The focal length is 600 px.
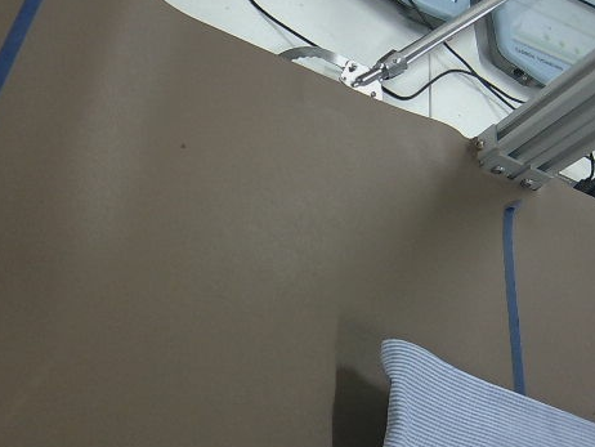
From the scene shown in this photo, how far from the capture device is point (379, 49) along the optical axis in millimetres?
713

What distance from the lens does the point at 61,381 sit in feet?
0.964

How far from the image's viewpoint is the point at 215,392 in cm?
33.0

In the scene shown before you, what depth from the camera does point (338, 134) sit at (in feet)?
1.532

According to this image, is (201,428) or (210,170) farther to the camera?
(210,170)

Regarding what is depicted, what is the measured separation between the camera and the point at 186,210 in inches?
14.70

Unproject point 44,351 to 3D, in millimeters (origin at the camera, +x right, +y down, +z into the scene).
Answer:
(-129, 65, 297)

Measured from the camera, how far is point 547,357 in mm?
466

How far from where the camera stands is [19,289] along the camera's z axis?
0.304 m

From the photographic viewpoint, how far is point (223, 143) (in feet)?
1.347

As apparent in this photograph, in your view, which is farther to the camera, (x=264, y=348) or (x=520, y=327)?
(x=520, y=327)

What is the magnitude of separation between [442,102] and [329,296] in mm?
407

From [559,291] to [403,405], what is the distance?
9.01 inches

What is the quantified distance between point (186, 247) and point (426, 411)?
0.175 meters

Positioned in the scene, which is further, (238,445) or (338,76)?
(338,76)

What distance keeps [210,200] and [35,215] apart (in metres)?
0.109

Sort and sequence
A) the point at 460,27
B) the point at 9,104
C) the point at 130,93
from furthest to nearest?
the point at 460,27
the point at 130,93
the point at 9,104

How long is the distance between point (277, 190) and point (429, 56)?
42.1cm

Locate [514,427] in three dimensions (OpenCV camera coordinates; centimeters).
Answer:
(14.3, 13.5, 40.3)

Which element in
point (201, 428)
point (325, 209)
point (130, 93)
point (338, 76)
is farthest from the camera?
point (338, 76)

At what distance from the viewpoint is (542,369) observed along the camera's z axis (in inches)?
18.05

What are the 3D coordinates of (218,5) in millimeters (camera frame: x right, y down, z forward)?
(-82, -225, 624)

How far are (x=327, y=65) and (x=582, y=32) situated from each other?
46.7 cm
